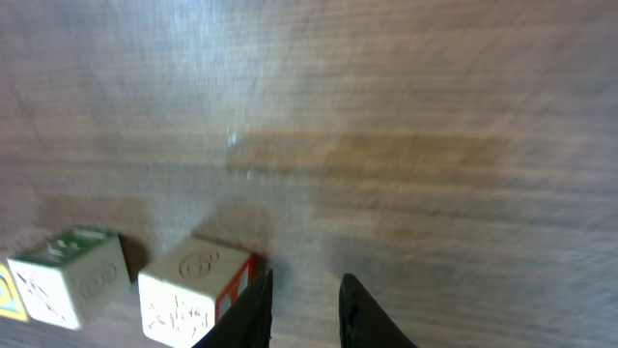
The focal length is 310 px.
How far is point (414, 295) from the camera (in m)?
0.113
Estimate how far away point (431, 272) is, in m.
0.108
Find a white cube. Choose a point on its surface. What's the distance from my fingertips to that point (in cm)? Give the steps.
Where the fingertips would meet: pixel (305, 288), depth ≈ 9.5 cm
White cube: pixel (70, 272), depth ≈ 12.5 cm
Forward = object depth - fingertip depth = 12.5 - 9.5 = 3.0 cm
Right of the fingertips ≈ -9.5 cm
Down from the fingertips ≈ 0.5 cm
Total distance = sqrt(forward^2 + right^2 + down^2) = sqrt(3.0^2 + (-9.5)^2 + 0.5^2) = 10.0 cm
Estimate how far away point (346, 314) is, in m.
0.080
